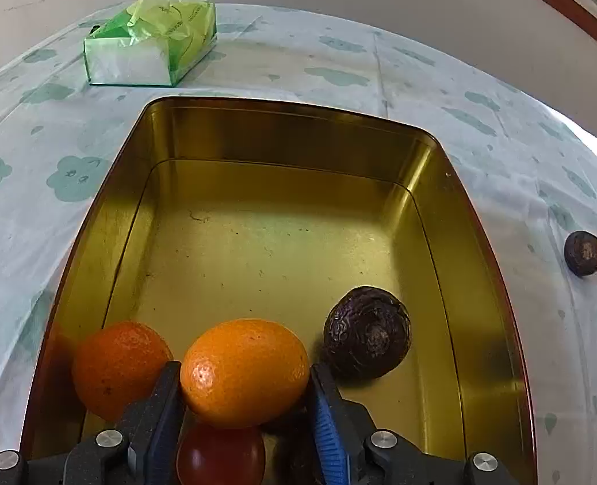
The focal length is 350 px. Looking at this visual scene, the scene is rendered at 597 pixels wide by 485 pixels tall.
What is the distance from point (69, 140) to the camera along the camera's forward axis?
0.220 metres

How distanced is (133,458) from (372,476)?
0.169 feet

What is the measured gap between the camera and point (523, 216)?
10.24 inches

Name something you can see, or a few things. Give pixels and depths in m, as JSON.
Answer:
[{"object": "green tissue box", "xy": [150, 42], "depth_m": 0.249}, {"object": "gold tin", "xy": [462, 247], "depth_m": 0.171}, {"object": "red tomato", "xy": [221, 462], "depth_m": 0.090}, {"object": "dark purple wrinkled fruit", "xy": [367, 332], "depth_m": 0.139}]

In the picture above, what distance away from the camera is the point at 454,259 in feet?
0.585

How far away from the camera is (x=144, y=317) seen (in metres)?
0.148

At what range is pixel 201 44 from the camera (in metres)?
0.298

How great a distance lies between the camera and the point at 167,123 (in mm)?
189

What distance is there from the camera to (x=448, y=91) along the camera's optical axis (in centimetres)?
39.6

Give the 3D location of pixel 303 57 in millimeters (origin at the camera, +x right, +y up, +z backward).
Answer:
(13, 211, -366)

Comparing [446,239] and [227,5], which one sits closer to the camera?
[446,239]

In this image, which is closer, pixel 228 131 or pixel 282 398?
pixel 282 398

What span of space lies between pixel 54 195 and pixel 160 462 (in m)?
0.191

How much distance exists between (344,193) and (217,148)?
0.084 m

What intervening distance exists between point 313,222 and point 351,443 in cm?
14.5

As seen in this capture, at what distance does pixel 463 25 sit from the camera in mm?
721

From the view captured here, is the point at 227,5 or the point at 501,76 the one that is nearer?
the point at 227,5

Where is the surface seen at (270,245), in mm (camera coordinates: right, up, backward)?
(-15, -2, -187)
